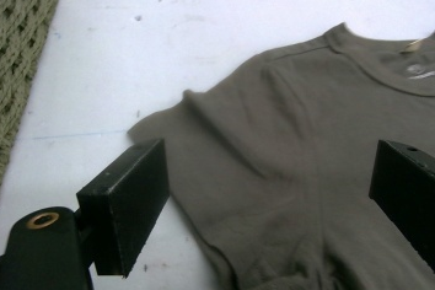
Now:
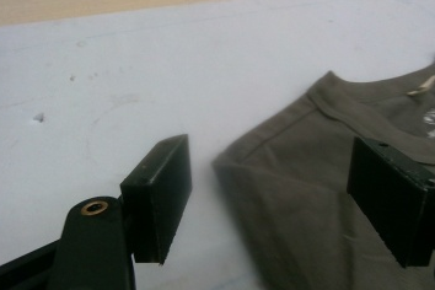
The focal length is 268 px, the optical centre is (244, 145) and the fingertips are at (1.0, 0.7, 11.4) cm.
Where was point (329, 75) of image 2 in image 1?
[342, 25]
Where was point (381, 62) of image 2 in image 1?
[384, 29]
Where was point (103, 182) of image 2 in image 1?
[178, 58]
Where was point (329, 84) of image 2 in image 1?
[341, 30]
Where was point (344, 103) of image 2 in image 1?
[349, 44]
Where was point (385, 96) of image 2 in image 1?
[382, 48]
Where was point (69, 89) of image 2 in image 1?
[158, 5]
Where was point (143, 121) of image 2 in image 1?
[205, 31]
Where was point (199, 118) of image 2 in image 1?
[244, 36]
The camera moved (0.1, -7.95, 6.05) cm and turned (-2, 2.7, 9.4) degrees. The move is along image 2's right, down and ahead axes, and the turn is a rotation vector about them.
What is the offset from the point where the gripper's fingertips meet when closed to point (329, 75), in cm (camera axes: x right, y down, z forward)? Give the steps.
Same point in image 1: (342, 25)
Lens distortion: small
Without the rotation = (342, 25) rotated by (2, -2.7, -9.4) degrees = (308, 2)
Shift in y = 2 − 75 = -73 px
Pixels from centre = 2 − 145 = -143 px
Depth = (focal length × move down − pixels from centre × move ahead) / shift = (268 × (-7.95) − (-143) × 6.05) / (-73) = (-2130.6 − (-865.15)) / (-73) = -1265.45 / (-73) = 17.3 cm
Right of the camera = (x − centre x) × depth / focal length = (329 − 244) × 17.3 / 268 = 5.5 cm
Down from the camera = (y − centre y) × depth / focal length = (75 − 145) × 17.3 / 268 = -4.5 cm
Offset = (right, down, depth) − fingertips = (5.5, -4.5, 17.3) − (1.0, 0.7, 11.4) = (4.5, -5.2, 5.9) cm
Is that point where the fingertips would close? no
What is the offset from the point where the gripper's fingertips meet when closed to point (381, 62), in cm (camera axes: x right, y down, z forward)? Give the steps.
Same point in image 1: (384, 29)
Lens distortion: small
Without the rotation = (384, 29) rotated by (2, -2.7, -9.4) degrees = (349, 0)
Shift in y = 0 − 62 = -62 px
Pixels from centre = 0 − 145 = -145 px
Depth = (focal length × move down − pixels from centre × move ahead) / shift = (268 × (-7.95) − (-145) × 6.05) / (-62) = (-2130.6 − (-877.25)) / (-62) = -1253.35 / (-62) = 20.2 cm
Right of the camera ≈ 10.5 cm
Down from the camera ≈ -6.4 cm
Offset = (right, down, depth) − fingertips = (10.5, -6.4, 20.2) − (1.0, 0.7, 11.4) = (9.5, -7.1, 8.8) cm
Is that point where the fingertips would close? no
